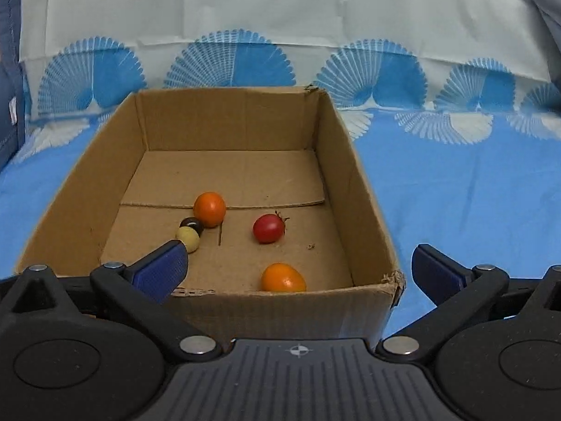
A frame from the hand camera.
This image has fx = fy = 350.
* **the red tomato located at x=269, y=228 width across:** 3.6 centimetres
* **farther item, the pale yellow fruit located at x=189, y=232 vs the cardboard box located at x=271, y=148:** the cardboard box
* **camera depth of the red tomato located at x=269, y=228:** 36.3 centimetres
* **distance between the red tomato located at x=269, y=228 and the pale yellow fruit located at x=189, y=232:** 8.7 centimetres
